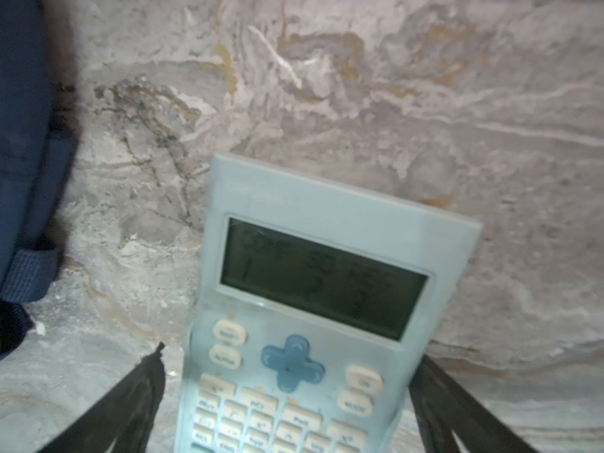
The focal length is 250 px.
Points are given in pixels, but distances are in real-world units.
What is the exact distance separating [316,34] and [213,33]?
3.2 cm

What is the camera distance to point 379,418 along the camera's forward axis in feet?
0.292

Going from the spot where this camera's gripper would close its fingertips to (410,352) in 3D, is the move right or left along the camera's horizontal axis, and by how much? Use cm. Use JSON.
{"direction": "right", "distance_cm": 4.1}

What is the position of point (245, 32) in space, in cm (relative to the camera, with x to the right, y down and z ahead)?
(-1.7, -5.5, 7.5)

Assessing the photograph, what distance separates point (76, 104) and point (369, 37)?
104 millimetres

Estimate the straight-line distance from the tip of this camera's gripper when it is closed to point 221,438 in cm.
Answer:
4.0

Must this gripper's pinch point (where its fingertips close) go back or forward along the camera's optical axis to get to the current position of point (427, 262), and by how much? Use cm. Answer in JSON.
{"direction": "back", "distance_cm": 2.2}

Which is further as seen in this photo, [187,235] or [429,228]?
[187,235]

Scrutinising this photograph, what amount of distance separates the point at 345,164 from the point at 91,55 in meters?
0.094

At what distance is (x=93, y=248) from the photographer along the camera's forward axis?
0.104m

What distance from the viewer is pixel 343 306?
8.0 cm

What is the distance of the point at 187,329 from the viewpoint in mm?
109

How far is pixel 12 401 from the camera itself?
141mm

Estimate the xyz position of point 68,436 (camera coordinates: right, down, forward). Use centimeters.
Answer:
(-5.6, 4.7, 5.7)

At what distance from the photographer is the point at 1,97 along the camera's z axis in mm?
69

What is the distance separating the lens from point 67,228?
0.102 m

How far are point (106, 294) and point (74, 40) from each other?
94mm

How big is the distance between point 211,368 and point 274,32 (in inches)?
4.24

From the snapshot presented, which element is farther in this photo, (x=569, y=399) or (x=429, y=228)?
(x=569, y=399)

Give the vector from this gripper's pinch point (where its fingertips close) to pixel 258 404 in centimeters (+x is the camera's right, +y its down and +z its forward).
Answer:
(-0.8, 1.3, -0.1)

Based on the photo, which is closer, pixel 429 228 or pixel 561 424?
pixel 429 228

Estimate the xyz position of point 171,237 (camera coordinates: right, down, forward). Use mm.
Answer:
(-52, 4, 97)

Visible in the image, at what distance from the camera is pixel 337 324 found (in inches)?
3.23

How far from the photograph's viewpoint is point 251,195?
0.075 m

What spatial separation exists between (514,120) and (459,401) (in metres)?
0.074
